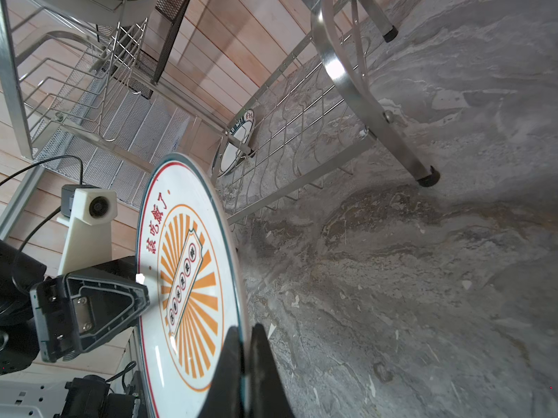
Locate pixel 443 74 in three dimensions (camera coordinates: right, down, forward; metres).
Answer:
(0.165, -0.129, 0.265)

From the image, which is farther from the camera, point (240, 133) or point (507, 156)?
point (240, 133)

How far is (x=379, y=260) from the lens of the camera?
236 millimetres

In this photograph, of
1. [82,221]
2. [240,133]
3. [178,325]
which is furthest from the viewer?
[240,133]

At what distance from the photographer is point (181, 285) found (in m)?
0.16

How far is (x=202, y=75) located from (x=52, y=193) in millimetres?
551

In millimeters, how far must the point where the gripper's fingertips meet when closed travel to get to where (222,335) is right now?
32

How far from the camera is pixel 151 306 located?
0.20 meters

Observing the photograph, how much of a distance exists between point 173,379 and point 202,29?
0.68 m

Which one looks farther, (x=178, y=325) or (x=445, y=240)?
(x=445, y=240)

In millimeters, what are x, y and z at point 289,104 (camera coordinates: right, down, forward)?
(18, -214, 519)

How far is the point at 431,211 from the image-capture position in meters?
0.22

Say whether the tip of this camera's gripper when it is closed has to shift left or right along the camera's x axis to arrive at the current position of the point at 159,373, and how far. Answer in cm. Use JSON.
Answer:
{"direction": "left", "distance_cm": 8.1}

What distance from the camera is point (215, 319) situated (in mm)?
126

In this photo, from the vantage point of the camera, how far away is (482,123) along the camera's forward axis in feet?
0.72

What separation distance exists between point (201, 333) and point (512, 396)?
17.8 centimetres

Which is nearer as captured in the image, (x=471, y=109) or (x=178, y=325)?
(x=178, y=325)

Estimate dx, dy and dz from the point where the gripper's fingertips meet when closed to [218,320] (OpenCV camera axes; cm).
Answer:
(-2.0, 0.7, 2.9)

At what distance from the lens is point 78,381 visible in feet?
1.26

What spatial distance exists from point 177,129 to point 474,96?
2.299 feet

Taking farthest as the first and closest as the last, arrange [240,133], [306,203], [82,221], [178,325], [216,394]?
[240,133], [306,203], [82,221], [178,325], [216,394]

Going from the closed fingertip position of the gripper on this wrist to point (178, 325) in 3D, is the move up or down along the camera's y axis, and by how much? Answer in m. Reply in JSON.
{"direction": "down", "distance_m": 0.030}

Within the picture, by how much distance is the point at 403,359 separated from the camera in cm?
19.2

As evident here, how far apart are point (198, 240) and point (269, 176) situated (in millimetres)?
323

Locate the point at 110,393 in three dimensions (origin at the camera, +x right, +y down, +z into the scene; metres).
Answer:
(-0.337, 0.345, 0.426)

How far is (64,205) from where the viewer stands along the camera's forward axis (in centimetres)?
20.3

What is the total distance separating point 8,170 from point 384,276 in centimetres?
89.9
